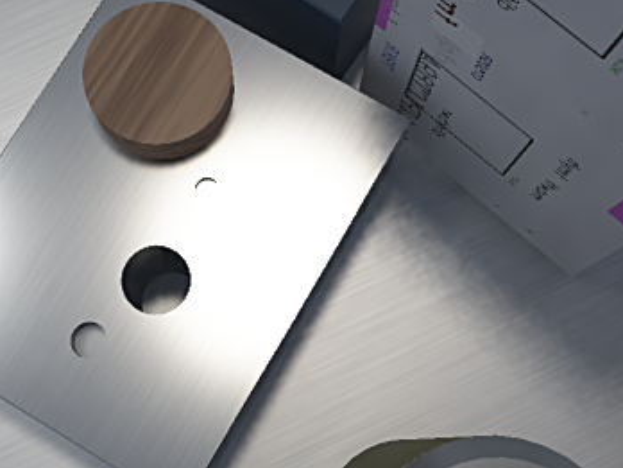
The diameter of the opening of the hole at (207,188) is 0.3 in.
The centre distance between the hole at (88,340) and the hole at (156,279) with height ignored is 1.0 in.
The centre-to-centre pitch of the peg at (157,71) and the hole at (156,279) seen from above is 2.2 in.
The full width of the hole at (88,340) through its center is 0.4 in.
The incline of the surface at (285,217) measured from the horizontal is 0°.
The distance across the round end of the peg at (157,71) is 1.6 in.
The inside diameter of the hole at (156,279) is 0.8 in.
